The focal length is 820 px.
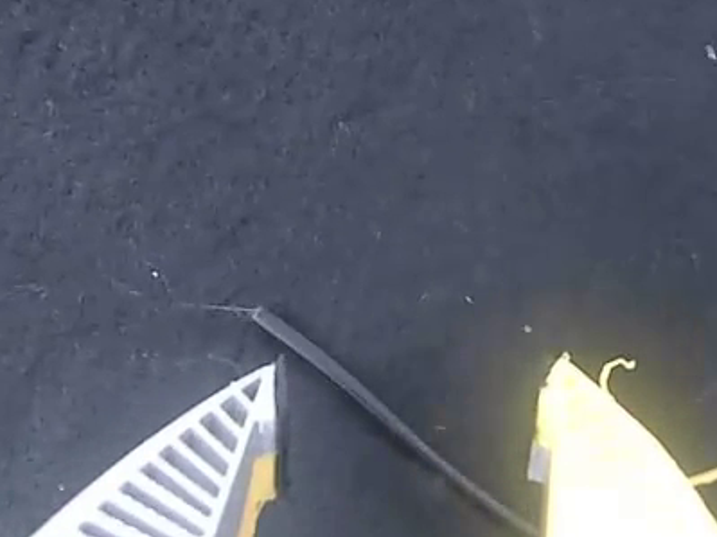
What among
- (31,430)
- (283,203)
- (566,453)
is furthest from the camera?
(283,203)

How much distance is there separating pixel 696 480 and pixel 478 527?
0.181 feet

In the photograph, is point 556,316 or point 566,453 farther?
point 556,316

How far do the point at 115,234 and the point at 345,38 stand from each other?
0.075 meters

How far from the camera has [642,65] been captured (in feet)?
0.720

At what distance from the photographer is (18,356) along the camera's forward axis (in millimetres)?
173

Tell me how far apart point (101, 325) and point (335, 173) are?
6.4 centimetres

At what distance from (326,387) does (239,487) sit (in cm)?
8.2

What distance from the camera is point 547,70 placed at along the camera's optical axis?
0.701 ft

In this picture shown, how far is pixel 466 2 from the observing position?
0.702 ft

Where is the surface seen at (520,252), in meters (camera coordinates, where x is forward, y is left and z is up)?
(0.200, -0.040, 0.004)

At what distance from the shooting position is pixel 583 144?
21.1cm

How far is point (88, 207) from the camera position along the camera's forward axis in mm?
183

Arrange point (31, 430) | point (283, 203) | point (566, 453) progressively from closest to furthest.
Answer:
point (566, 453)
point (31, 430)
point (283, 203)

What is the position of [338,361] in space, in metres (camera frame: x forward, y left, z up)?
(0.186, 0.005, -0.021)

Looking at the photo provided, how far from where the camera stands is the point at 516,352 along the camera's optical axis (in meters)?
0.194

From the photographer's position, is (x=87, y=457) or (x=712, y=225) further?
(x=712, y=225)

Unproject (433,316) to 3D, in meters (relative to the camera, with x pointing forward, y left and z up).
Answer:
(0.192, -0.018, -0.011)

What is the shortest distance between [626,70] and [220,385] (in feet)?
0.440

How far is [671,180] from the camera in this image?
213 mm

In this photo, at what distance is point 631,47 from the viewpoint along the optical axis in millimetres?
220

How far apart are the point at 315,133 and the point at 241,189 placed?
0.023m

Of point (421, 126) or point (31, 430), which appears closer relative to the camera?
point (31, 430)
